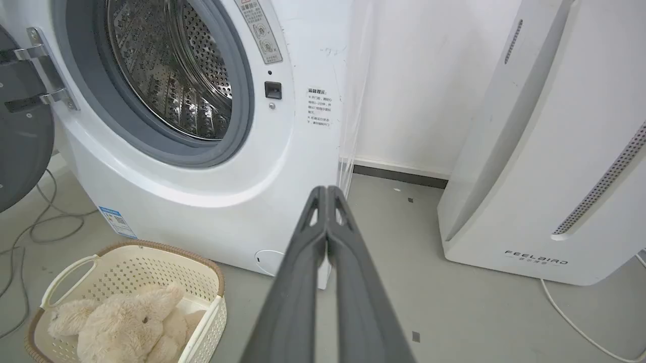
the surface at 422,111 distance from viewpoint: 79.2 centimeters.
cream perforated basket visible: Yes.
